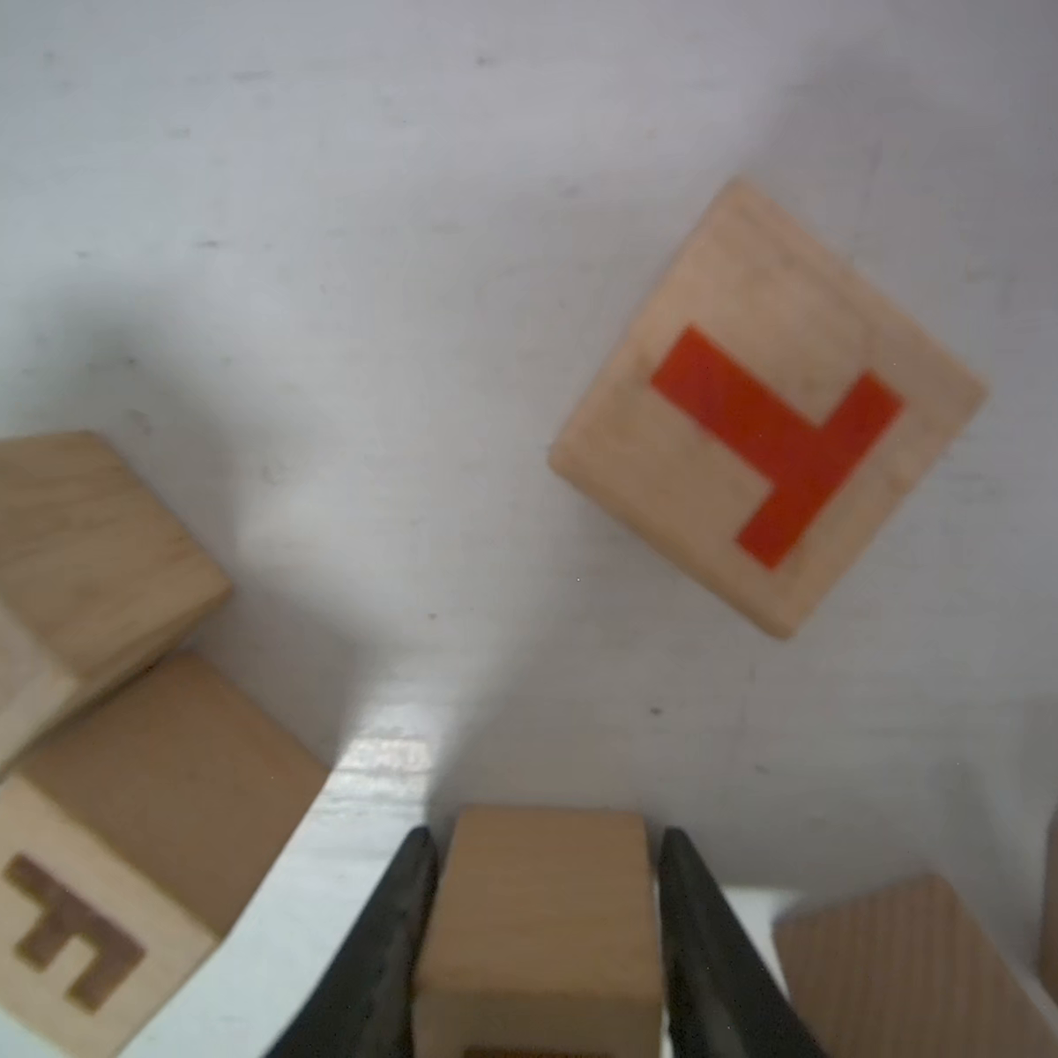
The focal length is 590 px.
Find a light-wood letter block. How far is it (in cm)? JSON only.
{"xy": [100, 879], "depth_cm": 6.8}
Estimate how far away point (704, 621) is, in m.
0.090
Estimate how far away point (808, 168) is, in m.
0.075
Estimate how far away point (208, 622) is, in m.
0.092
